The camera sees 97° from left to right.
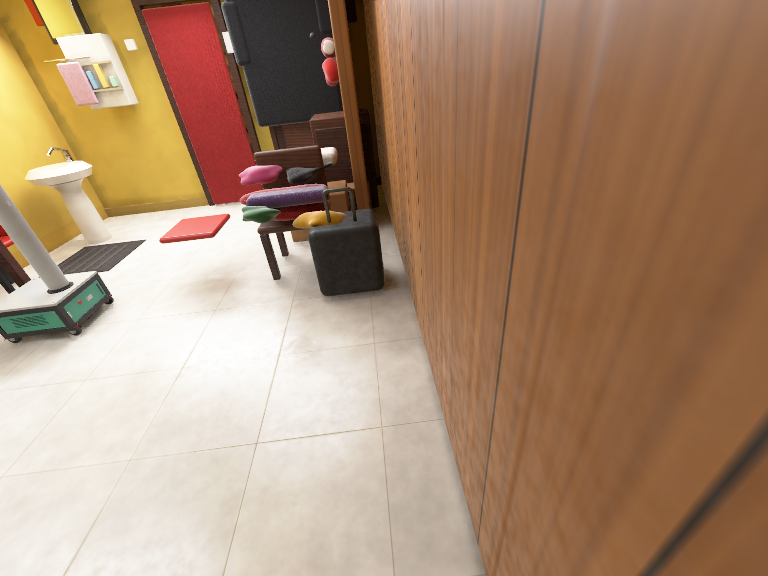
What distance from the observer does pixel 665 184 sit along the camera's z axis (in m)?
0.270

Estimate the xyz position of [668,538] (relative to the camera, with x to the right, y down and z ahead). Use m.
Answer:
(0.260, 0.229, 0.312)

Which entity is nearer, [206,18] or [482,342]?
[482,342]

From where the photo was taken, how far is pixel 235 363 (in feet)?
6.895

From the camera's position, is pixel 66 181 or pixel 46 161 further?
pixel 46 161

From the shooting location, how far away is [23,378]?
85.55 inches

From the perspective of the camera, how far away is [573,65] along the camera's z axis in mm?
363

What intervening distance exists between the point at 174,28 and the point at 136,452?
174.83 inches

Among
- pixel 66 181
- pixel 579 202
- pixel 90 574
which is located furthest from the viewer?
pixel 66 181

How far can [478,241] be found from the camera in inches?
30.12

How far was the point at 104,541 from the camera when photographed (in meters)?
1.326

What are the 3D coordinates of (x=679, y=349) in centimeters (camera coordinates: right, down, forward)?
(23.9, 5.0, 27.6)

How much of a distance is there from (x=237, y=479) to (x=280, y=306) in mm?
1307

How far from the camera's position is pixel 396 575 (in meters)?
1.151

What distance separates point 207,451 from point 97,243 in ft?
12.520

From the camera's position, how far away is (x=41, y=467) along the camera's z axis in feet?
5.330

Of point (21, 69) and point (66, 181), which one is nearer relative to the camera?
point (66, 181)

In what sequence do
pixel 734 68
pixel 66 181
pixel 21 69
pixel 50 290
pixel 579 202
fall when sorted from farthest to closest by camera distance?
pixel 21 69, pixel 66 181, pixel 50 290, pixel 579 202, pixel 734 68

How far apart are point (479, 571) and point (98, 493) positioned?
1.604 metres

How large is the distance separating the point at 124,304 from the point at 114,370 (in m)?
0.897

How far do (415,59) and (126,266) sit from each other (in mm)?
3567

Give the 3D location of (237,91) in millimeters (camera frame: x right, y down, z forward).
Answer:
(-1813, -2432, 4225)

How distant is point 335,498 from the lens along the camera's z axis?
4.521ft
